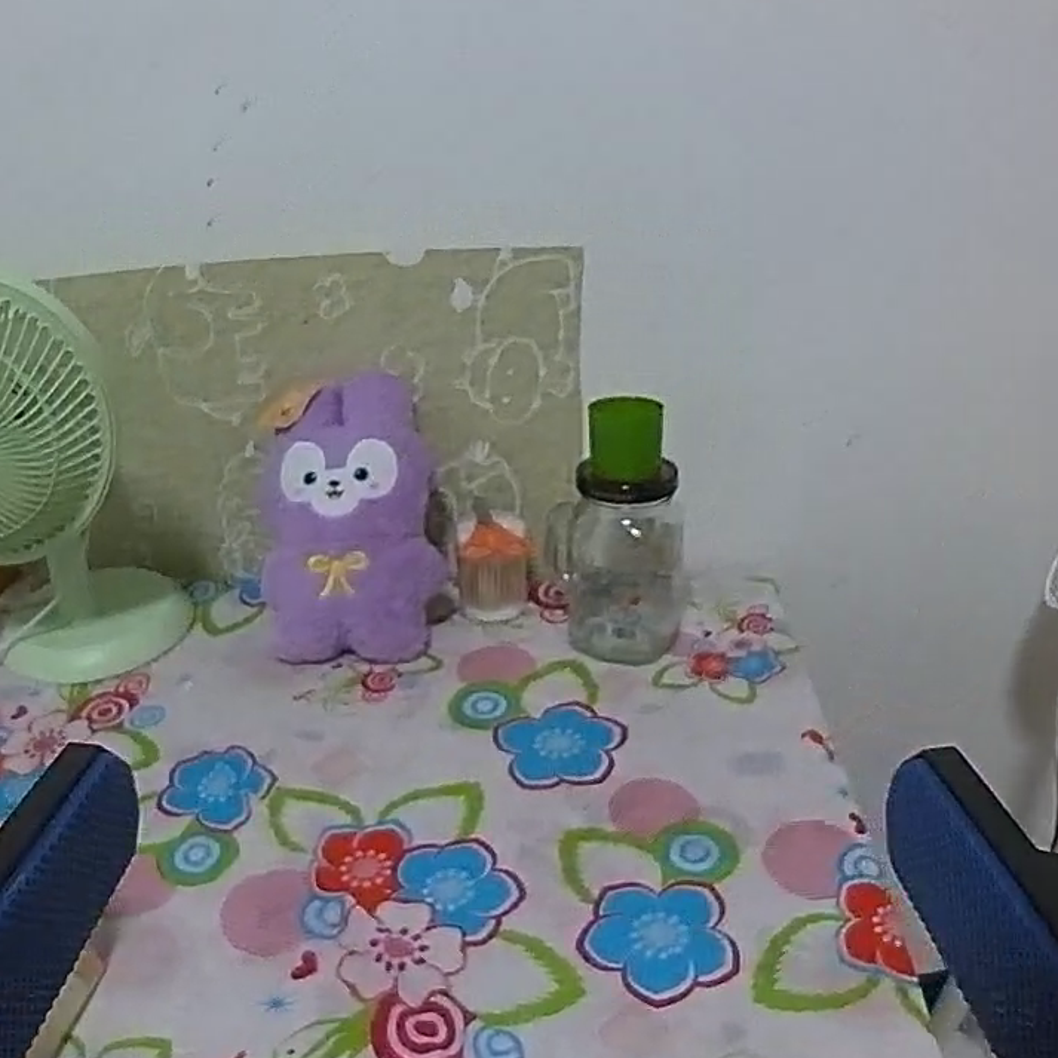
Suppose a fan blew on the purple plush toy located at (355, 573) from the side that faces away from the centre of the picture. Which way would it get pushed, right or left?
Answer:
Right.
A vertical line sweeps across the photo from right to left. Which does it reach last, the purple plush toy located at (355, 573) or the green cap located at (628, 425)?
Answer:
The purple plush toy.
